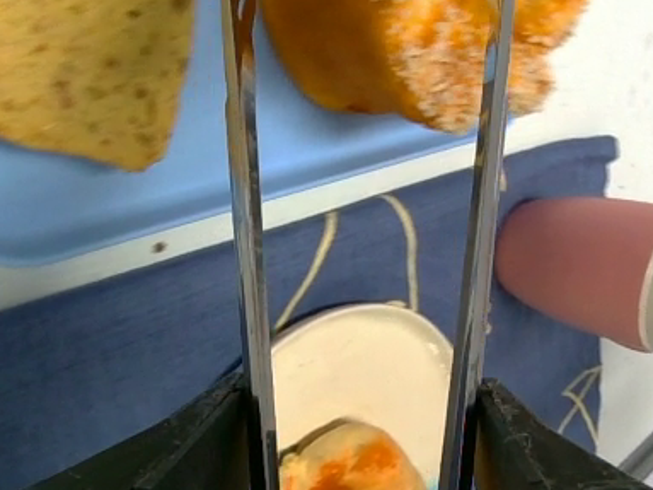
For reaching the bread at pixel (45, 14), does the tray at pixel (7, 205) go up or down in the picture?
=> up
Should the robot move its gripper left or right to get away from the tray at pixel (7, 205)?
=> right
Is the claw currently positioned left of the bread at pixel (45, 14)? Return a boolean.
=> false
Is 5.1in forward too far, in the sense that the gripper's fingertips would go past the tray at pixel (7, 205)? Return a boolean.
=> true
